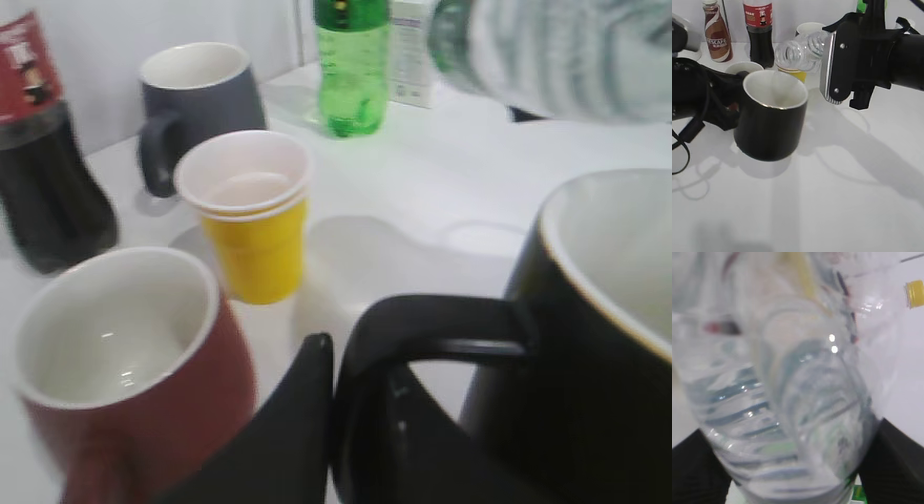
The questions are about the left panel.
Quick one: how much further out is pixel 406,222 than the yellow paper cup near 254,225?
1) 0.22 metres
2) 0.02 metres
3) 0.10 metres
4) 0.05 metres
Answer: 3
is the camera less than 0.8 metres away from the dark grey mug near 200,94
1) No
2) Yes
Answer: 2
Which would the camera see as farther away: the green soda bottle near 352,58 or pixel 632,261?
1) the green soda bottle near 352,58
2) pixel 632,261
Answer: 1
I need to know if the brown-red mug near 116,368 is closer than 0.13 metres to the camera.
1) No
2) Yes
Answer: 1
How far from the camera would you say pixel 348,48 is?
1) 0.60 metres
2) 0.40 metres
3) 0.27 metres
Answer: 2
Tell which is farther away: pixel 622,335 or pixel 107,164.
1) pixel 107,164
2) pixel 622,335
Answer: 1
Which is the far one, pixel 523,421 or pixel 519,174?
1) pixel 523,421
2) pixel 519,174
Answer: 2
